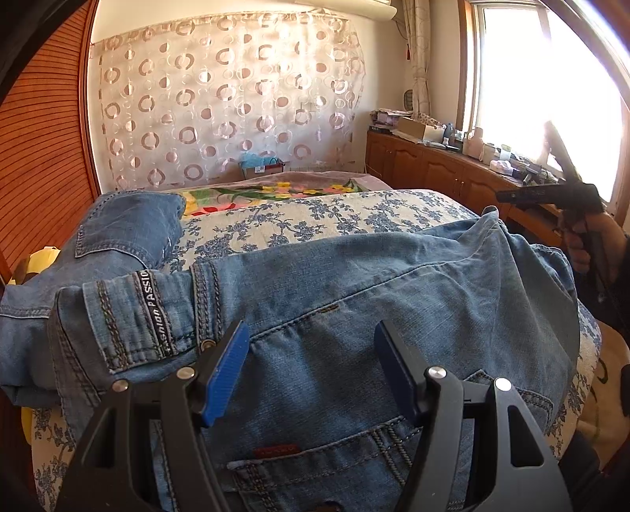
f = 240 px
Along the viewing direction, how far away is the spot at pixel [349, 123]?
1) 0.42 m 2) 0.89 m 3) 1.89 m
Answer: 3
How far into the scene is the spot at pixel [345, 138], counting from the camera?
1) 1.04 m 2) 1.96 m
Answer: 2
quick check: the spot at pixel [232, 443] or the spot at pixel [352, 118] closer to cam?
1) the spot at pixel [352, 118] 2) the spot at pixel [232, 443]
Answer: 2
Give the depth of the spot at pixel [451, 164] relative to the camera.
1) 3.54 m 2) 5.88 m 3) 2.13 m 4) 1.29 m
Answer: 4
